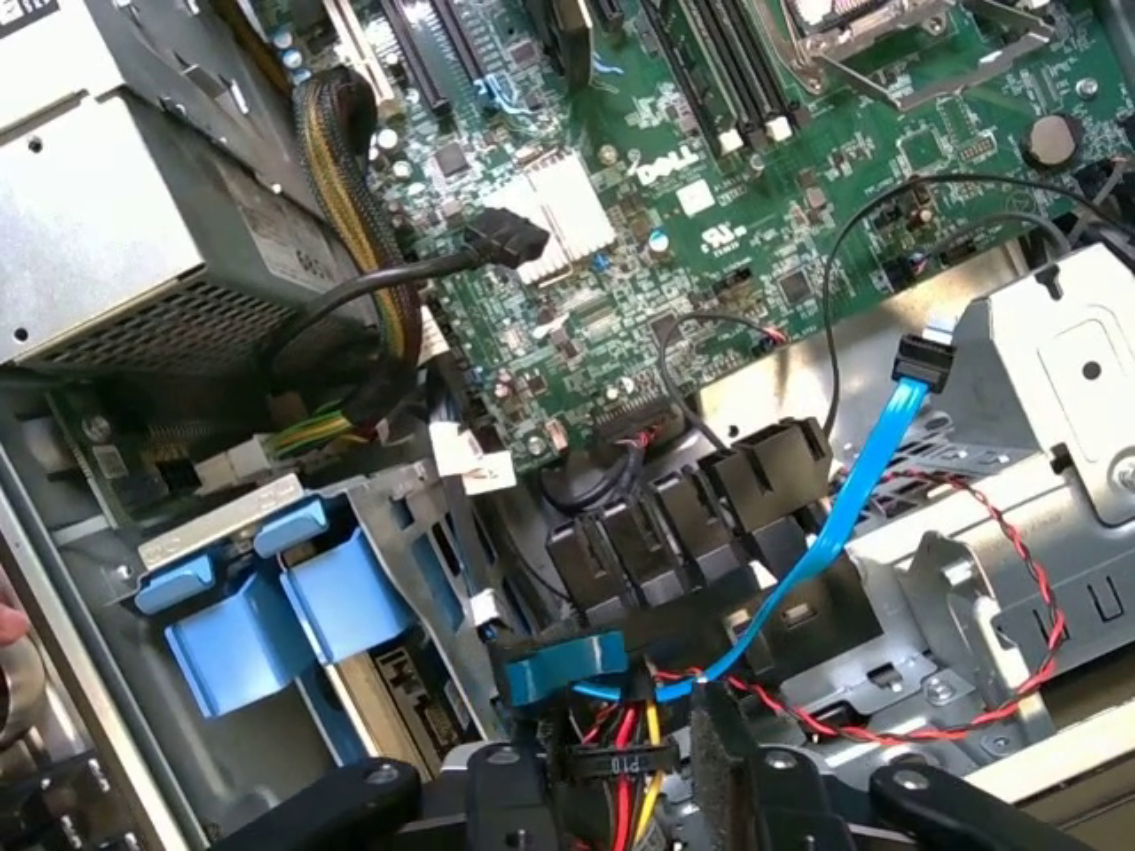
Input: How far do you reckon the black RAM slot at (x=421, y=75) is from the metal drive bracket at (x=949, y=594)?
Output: Approximately 27.4 cm.
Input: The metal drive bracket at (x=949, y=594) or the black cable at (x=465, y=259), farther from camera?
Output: The black cable, it's more distant.
